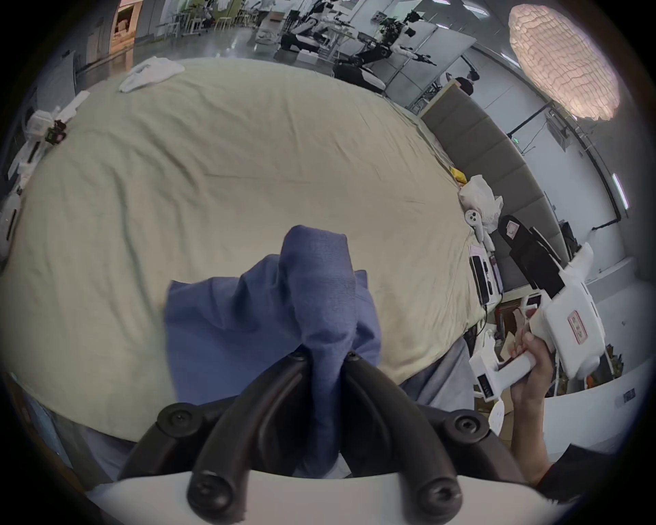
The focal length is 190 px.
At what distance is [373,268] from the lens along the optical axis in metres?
0.312

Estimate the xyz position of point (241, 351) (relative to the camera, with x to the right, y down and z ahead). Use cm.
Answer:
(-9.2, 9.4, 17.8)

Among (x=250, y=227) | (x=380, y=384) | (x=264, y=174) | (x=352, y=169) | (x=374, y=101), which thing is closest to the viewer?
(x=380, y=384)

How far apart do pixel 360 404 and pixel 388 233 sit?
0.333m

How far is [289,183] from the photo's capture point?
295 millimetres

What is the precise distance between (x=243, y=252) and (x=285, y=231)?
0.218 feet

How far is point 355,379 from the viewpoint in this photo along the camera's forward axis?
7.3 cm

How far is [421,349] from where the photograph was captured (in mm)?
301

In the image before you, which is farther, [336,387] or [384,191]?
[384,191]

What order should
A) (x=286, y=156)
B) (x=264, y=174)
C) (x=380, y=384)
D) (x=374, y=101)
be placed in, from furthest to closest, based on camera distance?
(x=374, y=101) → (x=286, y=156) → (x=264, y=174) → (x=380, y=384)

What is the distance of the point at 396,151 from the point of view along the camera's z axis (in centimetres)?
52.2

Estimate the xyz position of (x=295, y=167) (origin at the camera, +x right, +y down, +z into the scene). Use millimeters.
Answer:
(-59, -170, 314)

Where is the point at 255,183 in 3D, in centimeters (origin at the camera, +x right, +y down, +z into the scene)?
(-11.1, -12.1, 26.7)

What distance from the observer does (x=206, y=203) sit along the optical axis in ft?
0.733

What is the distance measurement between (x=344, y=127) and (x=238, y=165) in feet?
1.107

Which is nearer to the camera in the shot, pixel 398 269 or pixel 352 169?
pixel 398 269

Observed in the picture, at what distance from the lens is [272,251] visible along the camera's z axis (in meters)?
0.245

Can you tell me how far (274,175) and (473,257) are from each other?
608mm

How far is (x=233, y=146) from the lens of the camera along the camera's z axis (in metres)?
0.272

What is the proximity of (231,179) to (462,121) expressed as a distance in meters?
1.141

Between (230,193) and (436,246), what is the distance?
1.491 ft

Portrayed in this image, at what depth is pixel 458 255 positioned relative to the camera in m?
0.472

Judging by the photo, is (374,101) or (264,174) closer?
(264,174)
